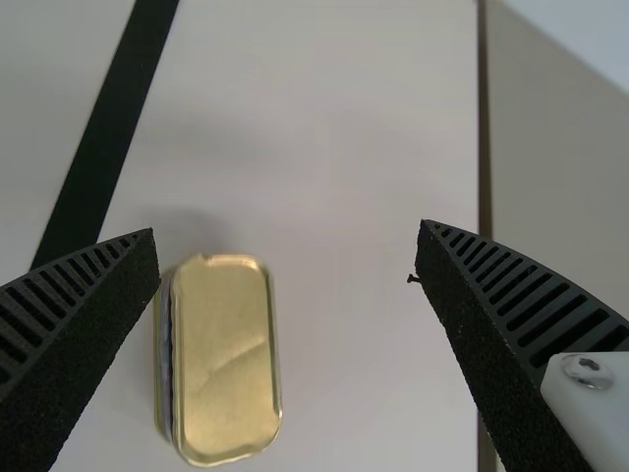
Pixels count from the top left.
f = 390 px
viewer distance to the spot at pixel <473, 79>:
388 mm
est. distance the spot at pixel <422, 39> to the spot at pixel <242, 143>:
222 mm
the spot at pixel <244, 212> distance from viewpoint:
248 mm
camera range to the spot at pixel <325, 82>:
300 mm
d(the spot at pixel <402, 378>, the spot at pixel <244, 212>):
162 mm
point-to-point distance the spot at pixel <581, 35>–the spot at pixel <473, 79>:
264 mm
